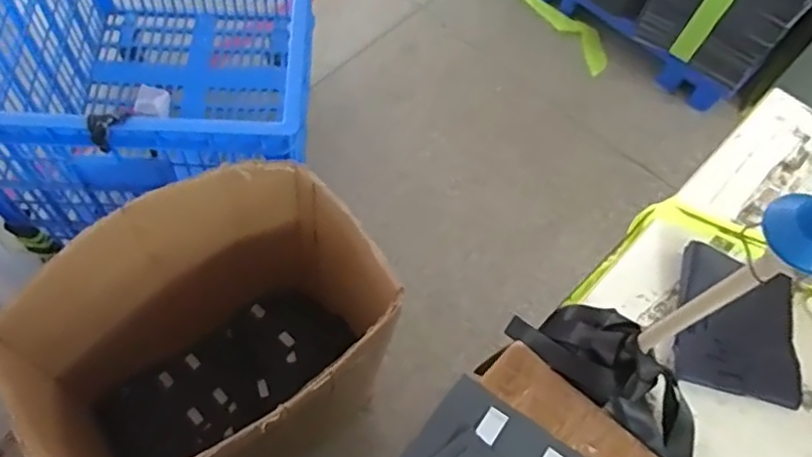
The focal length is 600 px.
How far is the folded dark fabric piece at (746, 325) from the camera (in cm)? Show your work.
Endpoints: (688, 243), (797, 408)
Actual span ≈ 21.8 cm
Span in the image = √((797 − 688)² + (408 − 243)²) = 198 px
Distance = focal length × actual span / span in the image = 600 × 21.8 / 198 = 66.1 cm
